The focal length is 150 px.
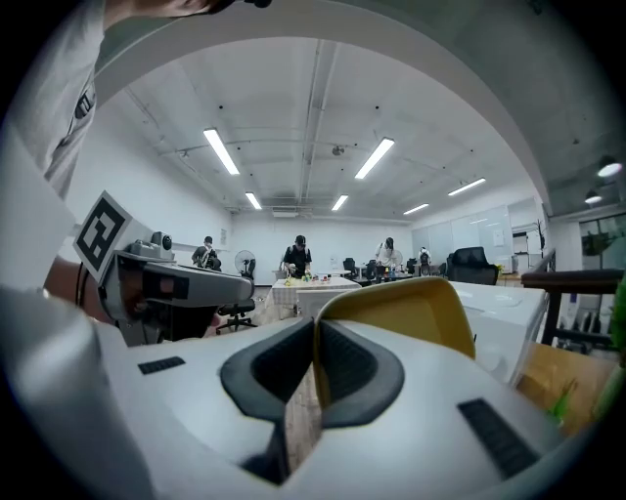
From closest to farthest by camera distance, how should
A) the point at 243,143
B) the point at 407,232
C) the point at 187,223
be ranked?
the point at 243,143 < the point at 187,223 < the point at 407,232

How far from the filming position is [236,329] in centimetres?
187.8

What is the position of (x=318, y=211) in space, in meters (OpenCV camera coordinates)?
(0.029, -1.258, 5.470)

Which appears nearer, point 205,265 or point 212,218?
point 205,265

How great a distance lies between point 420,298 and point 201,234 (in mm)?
4806

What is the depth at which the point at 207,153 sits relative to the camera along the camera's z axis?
2.342 m

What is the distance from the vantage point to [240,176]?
3379mm

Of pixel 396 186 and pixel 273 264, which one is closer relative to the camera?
pixel 396 186

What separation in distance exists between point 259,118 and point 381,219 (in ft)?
17.345

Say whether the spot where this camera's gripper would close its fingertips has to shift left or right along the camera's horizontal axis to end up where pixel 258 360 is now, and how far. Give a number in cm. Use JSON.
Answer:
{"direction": "left", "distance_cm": 2.0}

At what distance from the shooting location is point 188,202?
2.961m

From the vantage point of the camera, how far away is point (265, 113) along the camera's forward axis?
1.759 m

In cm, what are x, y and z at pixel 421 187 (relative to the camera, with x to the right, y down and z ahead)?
(349.6, -195.1, 417.9)

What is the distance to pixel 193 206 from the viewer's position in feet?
10.352

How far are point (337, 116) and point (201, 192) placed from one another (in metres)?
4.003

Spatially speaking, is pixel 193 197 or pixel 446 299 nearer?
pixel 446 299

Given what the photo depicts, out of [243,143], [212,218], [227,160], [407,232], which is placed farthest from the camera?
[407,232]

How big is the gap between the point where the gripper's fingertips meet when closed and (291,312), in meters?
3.010

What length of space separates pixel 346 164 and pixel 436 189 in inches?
141.03

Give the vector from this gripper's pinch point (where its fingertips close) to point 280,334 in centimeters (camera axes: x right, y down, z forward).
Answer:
(-1.6, 0.1, -2.8)

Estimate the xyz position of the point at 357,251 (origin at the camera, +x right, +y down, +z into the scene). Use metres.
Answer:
(1.514, 0.262, 5.458)

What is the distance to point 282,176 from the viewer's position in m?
3.654

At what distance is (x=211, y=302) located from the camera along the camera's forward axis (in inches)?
4.32

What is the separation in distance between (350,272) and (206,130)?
5.020 metres

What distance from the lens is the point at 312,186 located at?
14.644 feet

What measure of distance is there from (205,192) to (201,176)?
912 millimetres

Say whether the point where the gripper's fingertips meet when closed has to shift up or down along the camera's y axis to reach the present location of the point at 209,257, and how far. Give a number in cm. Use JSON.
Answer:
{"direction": "down", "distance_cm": 17.3}
